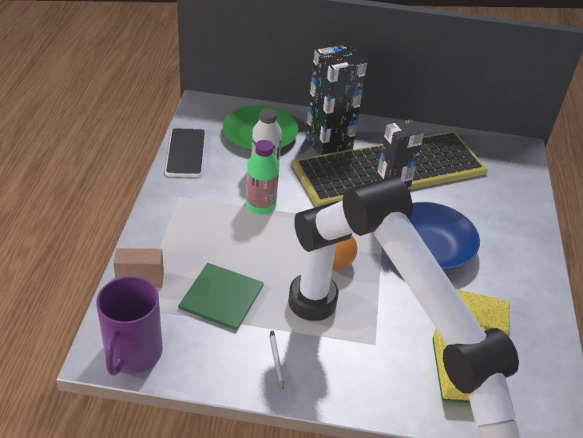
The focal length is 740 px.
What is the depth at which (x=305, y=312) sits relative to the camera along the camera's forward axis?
3.711 ft

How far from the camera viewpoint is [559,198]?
8.702 ft

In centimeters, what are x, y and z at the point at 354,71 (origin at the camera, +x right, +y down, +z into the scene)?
(11.3, -26.5, 132.8)

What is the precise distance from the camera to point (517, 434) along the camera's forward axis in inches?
32.38

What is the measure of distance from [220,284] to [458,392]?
398 millimetres

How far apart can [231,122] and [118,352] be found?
1.999 feet

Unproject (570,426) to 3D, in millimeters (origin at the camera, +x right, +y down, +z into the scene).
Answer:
(393, 292, 1045)

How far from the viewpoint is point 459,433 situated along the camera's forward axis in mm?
1023

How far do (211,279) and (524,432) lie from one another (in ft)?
1.697

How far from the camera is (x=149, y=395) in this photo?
3.389 ft

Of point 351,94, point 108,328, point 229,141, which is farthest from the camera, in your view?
point 229,141

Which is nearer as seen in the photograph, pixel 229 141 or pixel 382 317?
pixel 382 317

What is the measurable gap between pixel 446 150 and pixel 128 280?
718 millimetres

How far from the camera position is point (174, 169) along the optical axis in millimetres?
1374

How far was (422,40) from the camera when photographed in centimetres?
142.8

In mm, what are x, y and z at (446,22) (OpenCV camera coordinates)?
(292, -371, 1396)

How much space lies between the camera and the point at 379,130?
1523mm

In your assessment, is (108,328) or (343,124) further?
(343,124)

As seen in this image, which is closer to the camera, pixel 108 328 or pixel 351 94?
pixel 108 328

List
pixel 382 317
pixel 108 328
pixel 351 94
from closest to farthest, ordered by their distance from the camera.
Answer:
pixel 108 328
pixel 382 317
pixel 351 94

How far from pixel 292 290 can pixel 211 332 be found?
14.0cm

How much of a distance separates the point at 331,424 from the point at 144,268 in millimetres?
371

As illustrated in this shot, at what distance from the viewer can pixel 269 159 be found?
1247 mm
